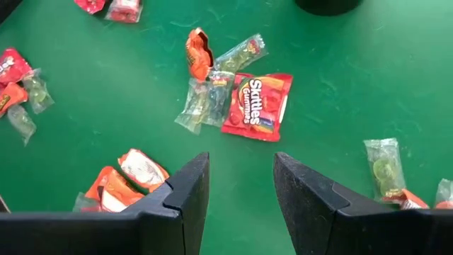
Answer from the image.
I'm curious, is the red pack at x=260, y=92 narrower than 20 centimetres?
yes

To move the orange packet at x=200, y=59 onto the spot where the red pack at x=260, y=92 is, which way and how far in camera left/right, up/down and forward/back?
8.0 centimetres right, 4.9 centimetres down, 1.9 centimetres back

